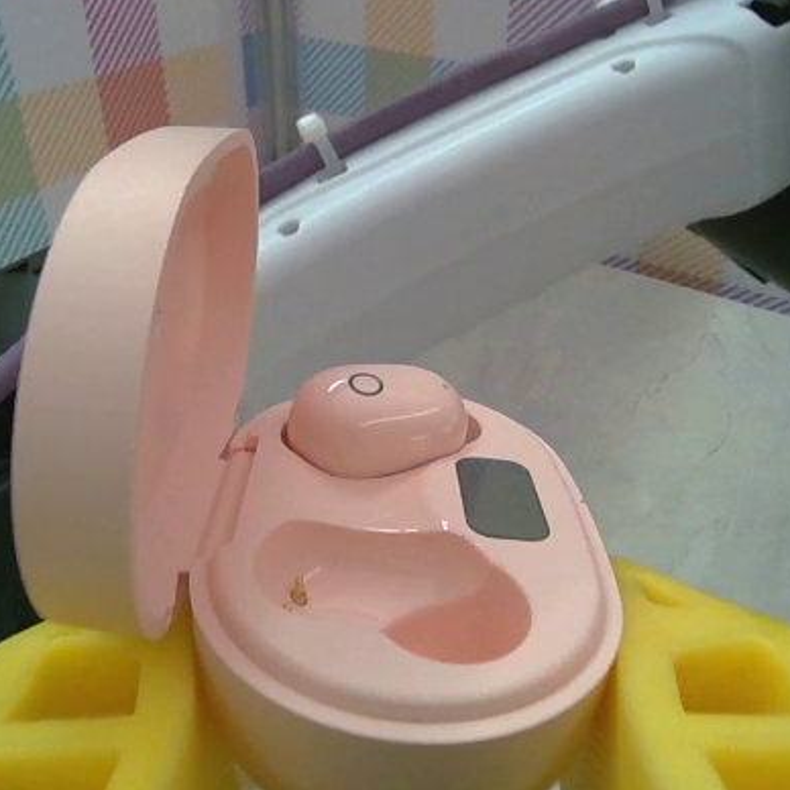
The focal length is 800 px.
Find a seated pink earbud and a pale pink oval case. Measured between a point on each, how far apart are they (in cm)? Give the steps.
Seated pink earbud: pixel (363, 422), depth ≈ 8.8 cm
Pale pink oval case: pixel (385, 558), depth ≈ 7.6 cm
Difference across the image ≈ 1.2 cm
Depth difference = 8.8 - 7.6 = 1.2 cm
Total distance = √(difference across the image² + depth difference²) = √(1.2² + 1.2²) = 1.7 cm
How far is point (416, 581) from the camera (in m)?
0.075
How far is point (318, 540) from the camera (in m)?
0.077
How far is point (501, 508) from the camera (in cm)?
8.2
